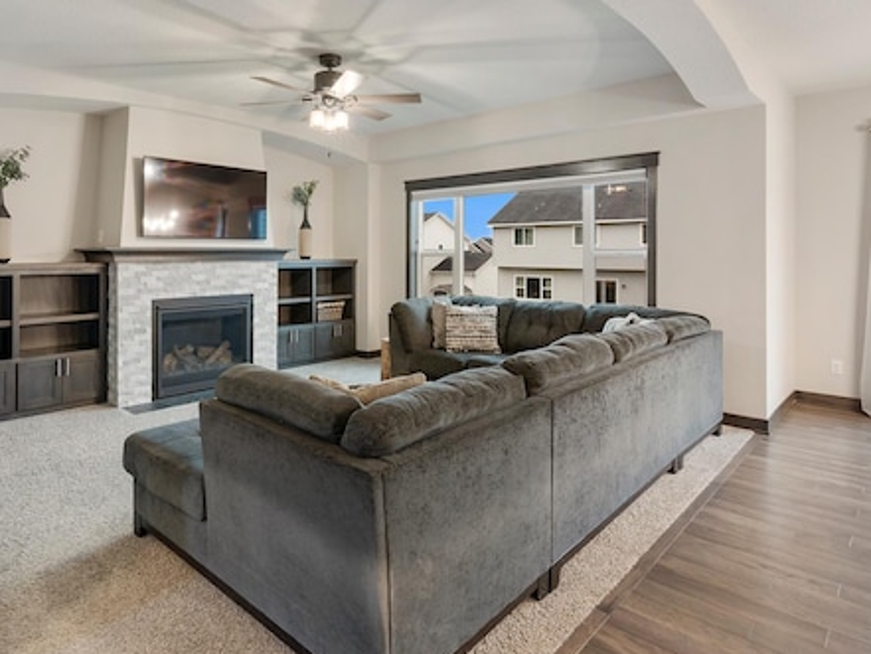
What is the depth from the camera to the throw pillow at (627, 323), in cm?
427.7
